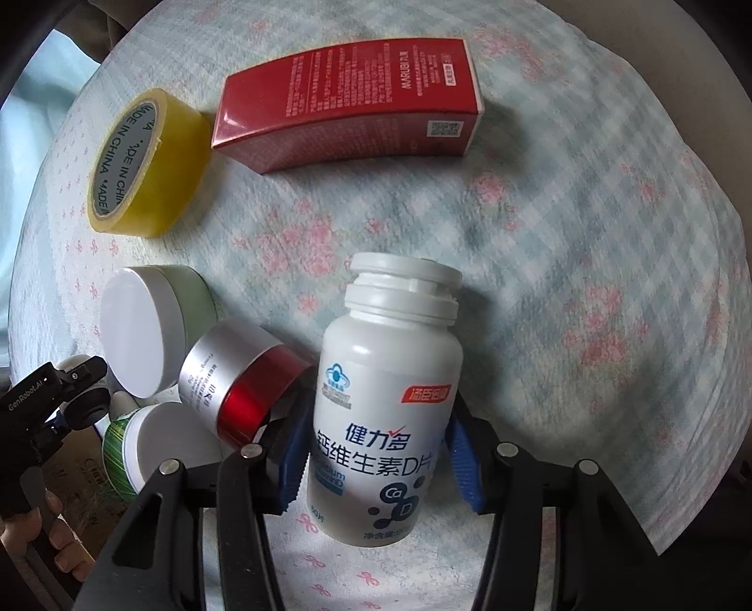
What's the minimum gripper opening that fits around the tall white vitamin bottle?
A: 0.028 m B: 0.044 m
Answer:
B
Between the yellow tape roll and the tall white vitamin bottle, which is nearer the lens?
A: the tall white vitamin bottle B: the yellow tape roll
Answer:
A
